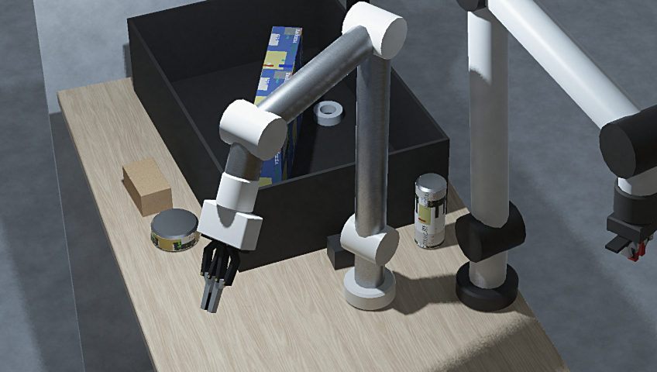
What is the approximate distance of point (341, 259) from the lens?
2.928m

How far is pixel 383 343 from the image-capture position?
9.171 ft

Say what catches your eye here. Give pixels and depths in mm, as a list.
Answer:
- block [338, 253]: 2919 mm
- can [430, 211]: 2924 mm

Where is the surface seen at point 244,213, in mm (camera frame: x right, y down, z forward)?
(-122, 40, 2461)

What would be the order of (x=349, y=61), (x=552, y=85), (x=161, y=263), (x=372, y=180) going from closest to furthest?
(x=349, y=61) → (x=372, y=180) → (x=161, y=263) → (x=552, y=85)

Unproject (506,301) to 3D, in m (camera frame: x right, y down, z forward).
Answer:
(0.299, 0.195, 2.847)

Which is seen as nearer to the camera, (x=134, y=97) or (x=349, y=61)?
(x=349, y=61)

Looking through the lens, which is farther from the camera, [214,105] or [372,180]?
[214,105]

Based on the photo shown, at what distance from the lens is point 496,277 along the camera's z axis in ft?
9.297

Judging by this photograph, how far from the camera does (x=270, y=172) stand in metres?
3.010

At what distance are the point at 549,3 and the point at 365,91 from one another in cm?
280.3

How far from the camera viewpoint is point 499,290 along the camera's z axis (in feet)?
9.328

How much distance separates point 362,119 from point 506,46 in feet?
0.825

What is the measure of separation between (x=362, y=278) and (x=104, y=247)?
3.581 ft

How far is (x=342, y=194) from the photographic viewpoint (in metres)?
2.927

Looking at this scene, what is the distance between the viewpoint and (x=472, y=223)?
108.72 inches

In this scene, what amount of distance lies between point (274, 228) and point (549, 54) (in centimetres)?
69.3

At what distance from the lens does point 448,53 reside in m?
5.091
